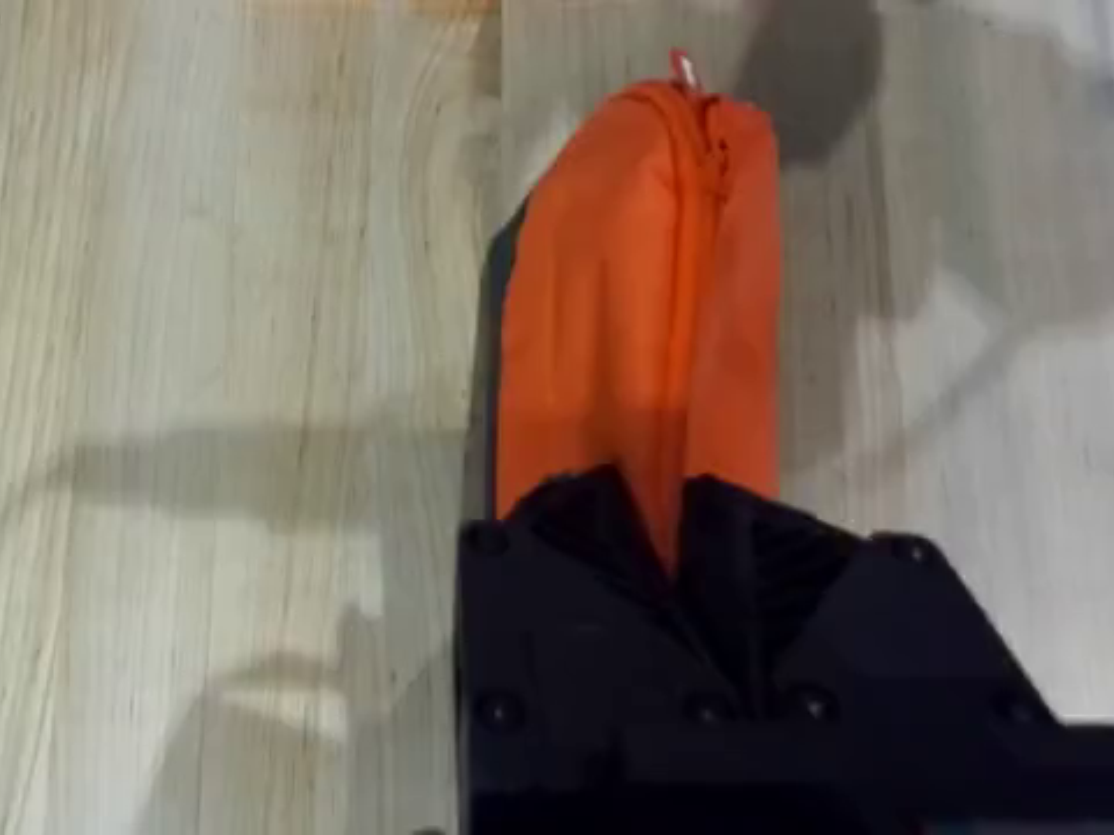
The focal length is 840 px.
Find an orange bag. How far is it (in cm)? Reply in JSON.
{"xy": [644, 279], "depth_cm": 20.4}
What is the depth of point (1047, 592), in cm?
27.9
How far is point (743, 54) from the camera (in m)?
0.305
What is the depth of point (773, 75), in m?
0.304
